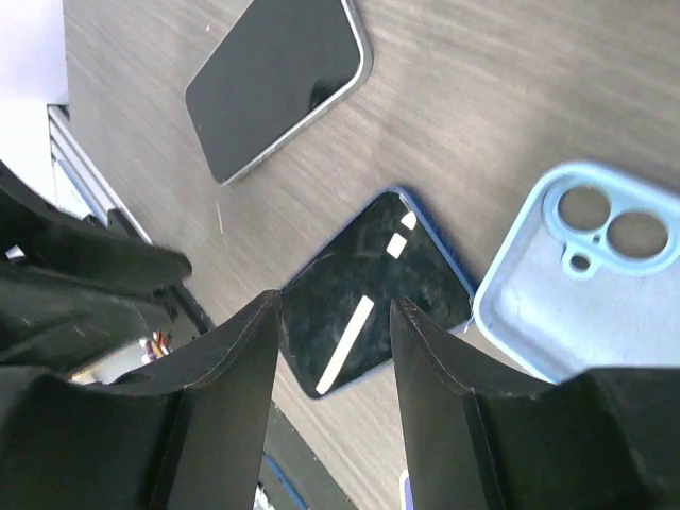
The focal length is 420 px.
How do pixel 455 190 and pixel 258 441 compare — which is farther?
pixel 455 190

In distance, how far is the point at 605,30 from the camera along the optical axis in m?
0.125

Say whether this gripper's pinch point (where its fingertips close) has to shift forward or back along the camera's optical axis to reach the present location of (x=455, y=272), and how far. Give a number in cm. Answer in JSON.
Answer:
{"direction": "forward", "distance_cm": 2.5}

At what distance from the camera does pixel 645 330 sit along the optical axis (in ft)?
0.445

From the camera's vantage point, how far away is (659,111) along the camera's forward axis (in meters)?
0.121

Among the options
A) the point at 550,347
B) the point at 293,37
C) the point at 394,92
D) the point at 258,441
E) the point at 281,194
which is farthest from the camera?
the point at 281,194

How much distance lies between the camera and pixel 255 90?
232 millimetres

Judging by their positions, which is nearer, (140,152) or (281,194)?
(281,194)

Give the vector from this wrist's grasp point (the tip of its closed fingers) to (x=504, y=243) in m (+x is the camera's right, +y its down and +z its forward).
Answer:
(0.065, -0.022, 0.009)

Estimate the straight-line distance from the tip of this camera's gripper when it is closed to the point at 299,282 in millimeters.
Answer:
105

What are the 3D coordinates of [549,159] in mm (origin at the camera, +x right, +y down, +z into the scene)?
(73, -33, 145)

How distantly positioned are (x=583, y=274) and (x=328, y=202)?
127 mm

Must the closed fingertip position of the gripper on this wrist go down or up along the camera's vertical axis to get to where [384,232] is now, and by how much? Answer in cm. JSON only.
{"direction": "up", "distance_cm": 2.9}

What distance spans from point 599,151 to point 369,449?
8.10 inches

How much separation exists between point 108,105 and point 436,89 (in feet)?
1.183

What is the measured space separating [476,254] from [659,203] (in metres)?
0.065

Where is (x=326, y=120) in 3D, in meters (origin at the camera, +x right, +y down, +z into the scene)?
(-0.008, -0.068, 0.212)

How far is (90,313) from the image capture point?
0.190m

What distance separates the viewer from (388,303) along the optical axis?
207 millimetres

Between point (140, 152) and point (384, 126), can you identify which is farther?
point (140, 152)

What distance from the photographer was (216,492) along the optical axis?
0.080 metres

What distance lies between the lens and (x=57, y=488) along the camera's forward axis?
40 millimetres

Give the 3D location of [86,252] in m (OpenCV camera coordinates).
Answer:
(-0.145, -0.001, 0.235)

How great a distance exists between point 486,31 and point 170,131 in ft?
0.853

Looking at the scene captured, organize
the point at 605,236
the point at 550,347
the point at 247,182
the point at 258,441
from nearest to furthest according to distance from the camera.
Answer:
the point at 258,441 → the point at 605,236 → the point at 550,347 → the point at 247,182

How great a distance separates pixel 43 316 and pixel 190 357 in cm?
14.1

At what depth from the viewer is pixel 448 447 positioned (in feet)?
0.226
